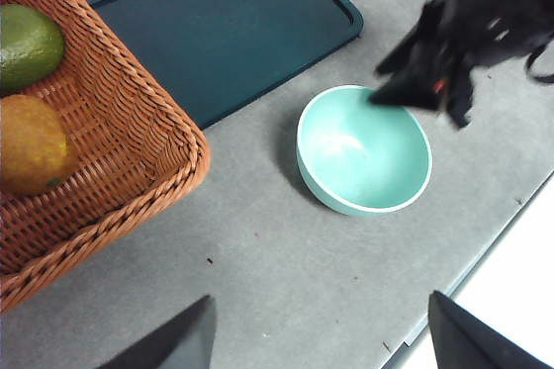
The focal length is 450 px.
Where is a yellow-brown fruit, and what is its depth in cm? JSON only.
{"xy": [29, 143], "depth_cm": 29.4}
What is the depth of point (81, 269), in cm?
32.5
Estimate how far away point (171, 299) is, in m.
0.34
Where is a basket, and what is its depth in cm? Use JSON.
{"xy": [119, 147], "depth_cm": 36.0}
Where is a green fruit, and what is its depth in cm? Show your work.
Location: (27, 45)
Edges: (32, 8), (32, 83)
Size in pixels = 83 − 8 = 75 px
Real size ≈ 5.4 cm
Depth = focal length × real size ÷ size in pixels = 450 × 5.4 ÷ 75 = 32.4 cm
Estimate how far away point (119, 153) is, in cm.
35.9
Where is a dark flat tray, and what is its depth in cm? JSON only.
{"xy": [228, 30], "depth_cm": 44.5}
